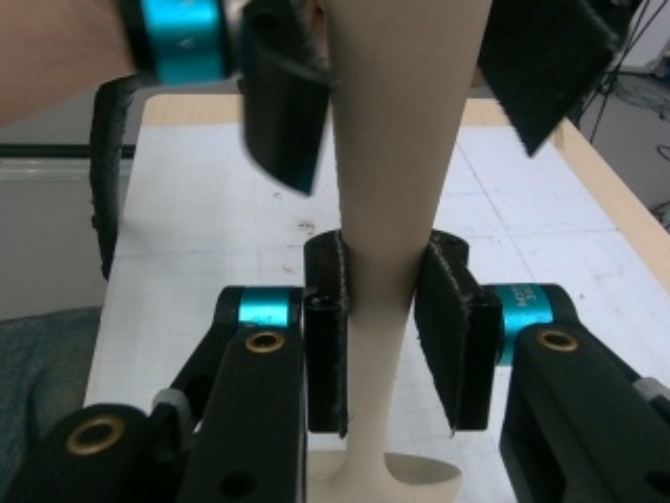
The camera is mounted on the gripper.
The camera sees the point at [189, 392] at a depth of 6.8 cm.
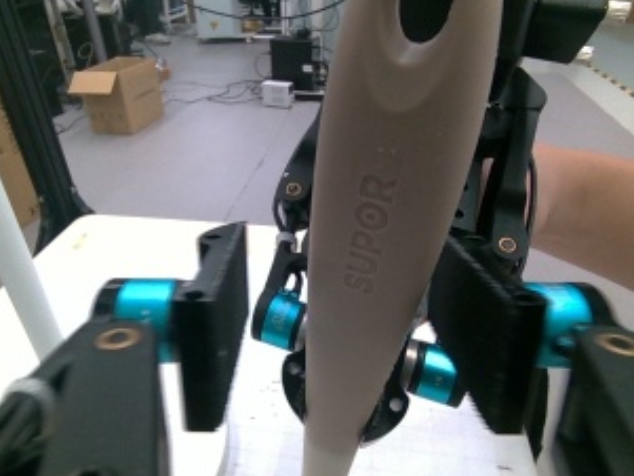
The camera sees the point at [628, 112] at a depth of 286.1 cm.
